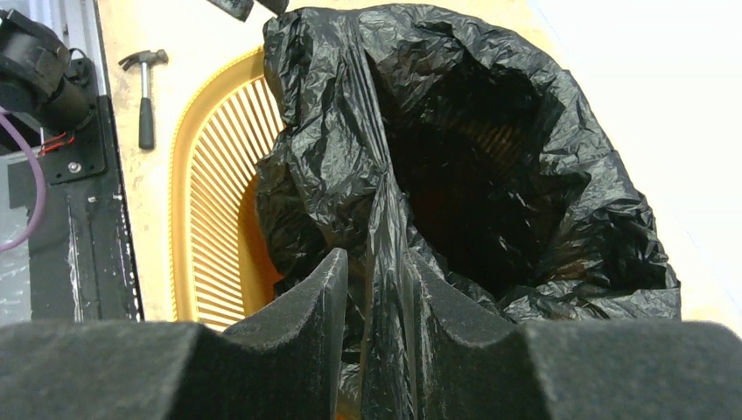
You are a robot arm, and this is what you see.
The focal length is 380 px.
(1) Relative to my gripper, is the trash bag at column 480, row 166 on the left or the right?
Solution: Right.
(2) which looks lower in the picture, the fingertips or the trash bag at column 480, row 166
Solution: The fingertips.
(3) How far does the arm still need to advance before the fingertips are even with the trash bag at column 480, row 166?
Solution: About 14.0 cm.
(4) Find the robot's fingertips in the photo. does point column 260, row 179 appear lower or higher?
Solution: Higher.
